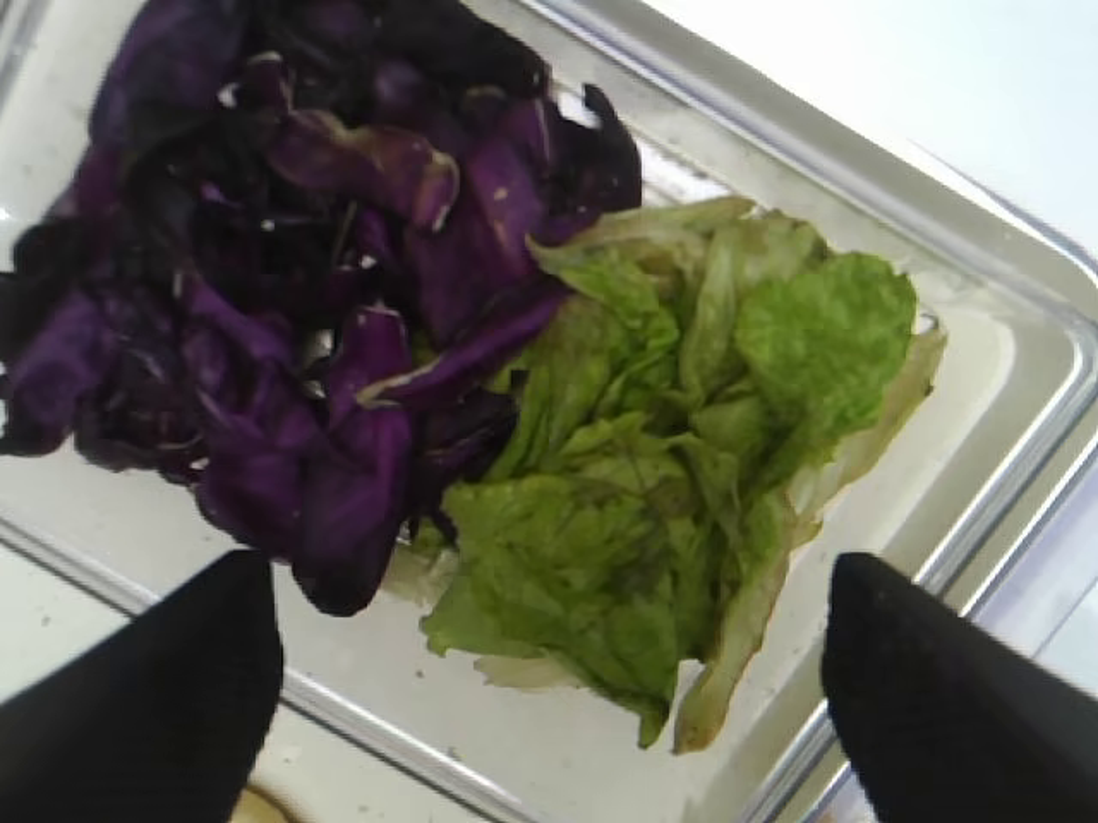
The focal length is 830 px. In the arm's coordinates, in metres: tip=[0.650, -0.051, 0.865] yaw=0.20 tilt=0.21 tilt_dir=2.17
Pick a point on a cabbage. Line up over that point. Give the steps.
Cabbage: pixel (294, 292)
Going straight down, the gripper lands at: (569, 515)
Error right in the image ≈ -0.056 m
Error up in the image ≈ 0.042 m
Image right, in the arm's axes = (cos(yaw), sin(yaw)) = (cos(0.20), sin(0.20)) = (0.980, 0.199)
Image up, in the arm's axes = (-sin(yaw), cos(yaw)) = (-0.199, 0.980)
Move = error right × image right + error up × image up = -0.056 × (0.980, 0.199) + 0.042 × (-0.199, 0.980) = (-0.063, 0.030) m
Target = tip + move = (0.650, -0.051) + (-0.063, 0.030) = (0.587, -0.021) m
Distance to move = √((-0.063)² + 0.030²) = 0.070 m
Lined up before moving (within 0.02 m)? 0.070 ≥ 0.02, so no
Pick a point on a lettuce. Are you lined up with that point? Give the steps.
Lettuce: pixel (669, 463)
Going straight down, the gripper lands at: (569, 515)
Error right in the image ≈ 0.019 m
Error up in the image ≈ 0.009 m
Image right, in the arm's axes = (cos(yaw), sin(yaw)) = (cos(0.20), sin(0.20)) = (0.980, 0.199)
Image up, in the arm's axes = (-sin(yaw), cos(yaw)) = (-0.199, 0.980)
Move = error right × image right + error up × image up = 0.019 × (0.980, 0.199) + 0.009 × (-0.199, 0.980) = (0.017, 0.013) m
Target = tip + move = (0.650, -0.051) + (0.017, 0.013) = (0.667, -0.038) m
Distance to move = √(0.017² + 0.013²) = 0.021 m
Lined up (within 0.02 m)? 0.021 ≥ 0.02, so no
